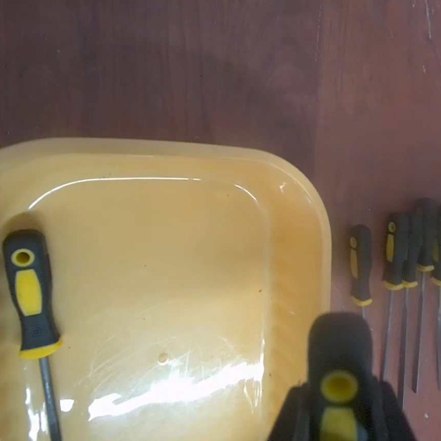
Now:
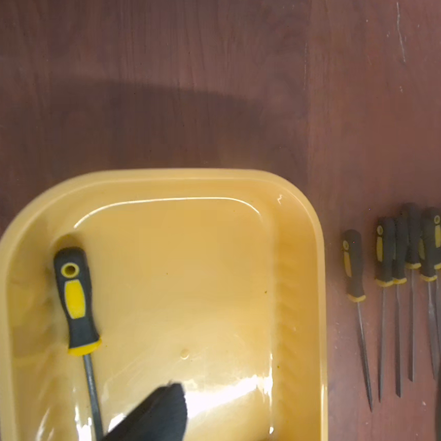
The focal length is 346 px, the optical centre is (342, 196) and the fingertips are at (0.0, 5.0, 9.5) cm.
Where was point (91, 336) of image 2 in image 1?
[50, 336]
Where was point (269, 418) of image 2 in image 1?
[257, 431]
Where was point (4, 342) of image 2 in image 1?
out of view
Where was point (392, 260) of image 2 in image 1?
[404, 260]
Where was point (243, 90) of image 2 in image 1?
[244, 55]
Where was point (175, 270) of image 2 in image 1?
[155, 262]
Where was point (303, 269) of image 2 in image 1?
[304, 267]
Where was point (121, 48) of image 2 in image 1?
out of view
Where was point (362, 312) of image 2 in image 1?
[367, 316]
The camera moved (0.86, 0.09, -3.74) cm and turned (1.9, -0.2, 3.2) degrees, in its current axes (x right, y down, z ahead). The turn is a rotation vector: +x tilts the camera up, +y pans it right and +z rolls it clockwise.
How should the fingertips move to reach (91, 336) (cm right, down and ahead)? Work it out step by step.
Match in image 1: (50, 336)
Lens distortion: small
With the camera's turn undone = (50, 336) rotated by (-1.9, 0.2, -3.2) degrees = (56, 365)
Shift in x = 56 − 91 = -35 px
Pixels from centre = 56 − 342 = -286 px
Depth = (focal length × move right − pixels from centre × move ahead) / shift = (346 × 0.86 − (-286) × (-3.74)) / (-35) = (297.56 − 1069.64) / (-35) = -772.08 / (-35) = 22.1 cm
Right of the camera ≈ -16.0 cm
Down from the camera ≈ 8.4 cm
From the fingertips = (right, down, depth) − fingertips = (-16.0, 8.4, 22.1) − (0.0, 5.0, 9.5) = (-16.0, 3.4, 12.6) cm
Would the fingertips close on that exact spot? no
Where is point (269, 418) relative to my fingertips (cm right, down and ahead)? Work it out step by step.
Match in image 1: (257, 431)
Lens distortion: small
With the camera's turn undone = (257, 431) rotated by (-1.9, 0.2, -3.2) degrees = (270, 452)
Shift in y = 452 − 418 = 34 px
Pixels from centre = 452 − 196 = 256 px
Depth = (focal length × move down − pixels from centre × move ahead) / shift = (346 × 0.09 − 256 × (-3.74)) / 34 = (31.14 − (-957.44)) / 34 = 988.58 / 34 = 29.1 cm
Right of the camera ≈ -6.1 cm
Down from the camera ≈ 17.5 cm
From the fingertips = (right, down, depth) − fingertips = (-6.1, 17.5, 29.1) − (0.0, 5.0, 9.5) = (-6.1, 12.5, 19.6) cm
Would the fingertips close on that exact spot? no
